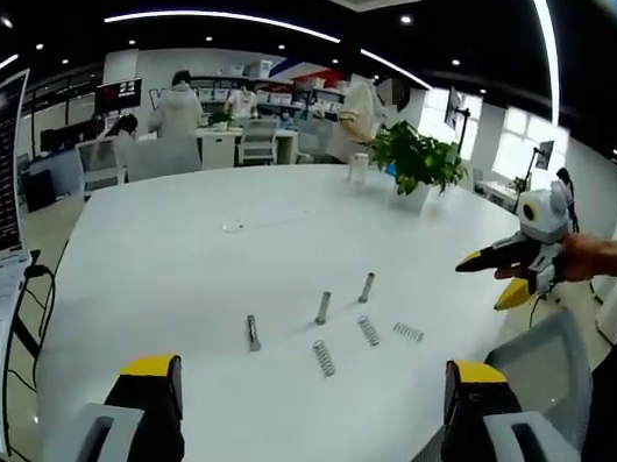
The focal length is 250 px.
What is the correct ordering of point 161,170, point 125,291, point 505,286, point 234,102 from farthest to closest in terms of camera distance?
point 234,102 → point 161,170 → point 505,286 → point 125,291

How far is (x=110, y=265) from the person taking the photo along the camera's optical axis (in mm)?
390

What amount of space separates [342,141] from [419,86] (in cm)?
543.4

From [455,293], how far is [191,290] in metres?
0.54

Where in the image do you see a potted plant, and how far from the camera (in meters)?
[418,161], 0.793 meters

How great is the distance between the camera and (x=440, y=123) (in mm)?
4997

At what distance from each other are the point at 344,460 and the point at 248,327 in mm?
226

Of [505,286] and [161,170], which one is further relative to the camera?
[161,170]

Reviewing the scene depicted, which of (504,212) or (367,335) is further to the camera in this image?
(504,212)

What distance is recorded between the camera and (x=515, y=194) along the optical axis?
2771 mm

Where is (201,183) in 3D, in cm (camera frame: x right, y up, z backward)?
(-42.0, 19.3, -89.8)

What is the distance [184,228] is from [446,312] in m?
0.62

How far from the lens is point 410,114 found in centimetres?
558.0

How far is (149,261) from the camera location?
1.413ft

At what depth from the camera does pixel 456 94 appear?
5.612 feet

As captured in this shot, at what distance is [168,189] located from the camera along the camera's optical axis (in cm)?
81.4

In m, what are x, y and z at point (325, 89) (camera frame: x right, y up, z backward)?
(0.380, 3.542, -5.384)

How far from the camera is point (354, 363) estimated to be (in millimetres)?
296
